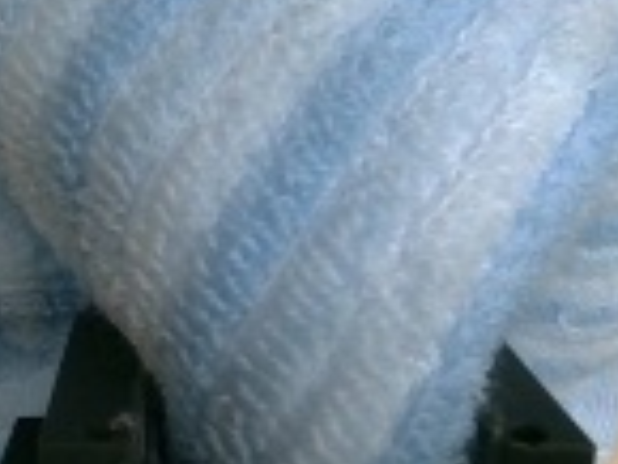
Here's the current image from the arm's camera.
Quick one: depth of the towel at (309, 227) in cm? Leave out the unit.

7.7

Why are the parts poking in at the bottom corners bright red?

They're black, not red.

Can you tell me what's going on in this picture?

A fluffy fabric, probably a towel, fills most of the close-up view, with bands of light blue and pale grayish white running diagonally. Dark gripper parts show at the two lower corners, with the fabric bunched between them. More similar fabric is visible behind at the left and right.

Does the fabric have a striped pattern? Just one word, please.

Yes

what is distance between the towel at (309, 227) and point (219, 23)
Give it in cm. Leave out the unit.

2.0

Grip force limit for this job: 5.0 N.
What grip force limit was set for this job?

5.0 N

